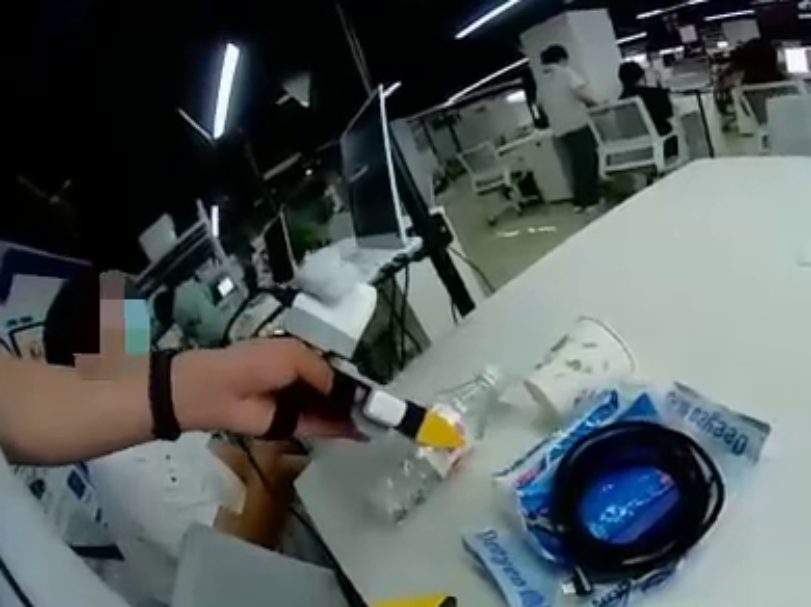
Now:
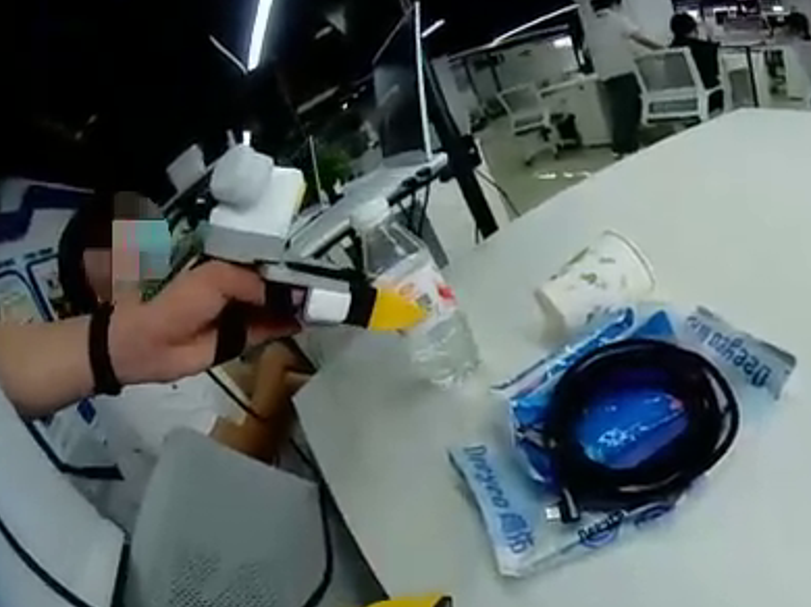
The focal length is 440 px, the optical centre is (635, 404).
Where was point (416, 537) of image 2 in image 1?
out of view
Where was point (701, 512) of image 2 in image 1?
[699, 573]
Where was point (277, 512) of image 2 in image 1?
[301, 600]
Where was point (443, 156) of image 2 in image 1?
[418, 240]
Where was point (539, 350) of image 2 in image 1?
[533, 435]
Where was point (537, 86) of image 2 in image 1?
[495, 144]
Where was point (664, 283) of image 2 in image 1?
[641, 360]
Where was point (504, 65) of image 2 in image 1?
[461, 124]
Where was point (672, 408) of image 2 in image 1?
[663, 482]
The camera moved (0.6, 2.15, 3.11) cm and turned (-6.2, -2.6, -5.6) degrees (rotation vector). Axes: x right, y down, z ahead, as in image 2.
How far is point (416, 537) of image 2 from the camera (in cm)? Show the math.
In image 1: out of view, so can't triangulate
Depth ≈ 26.1 cm
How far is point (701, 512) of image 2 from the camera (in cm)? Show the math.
In image 1: (699, 573)
Lens distortion: too large to triangulate
Depth ≈ 23.4 cm
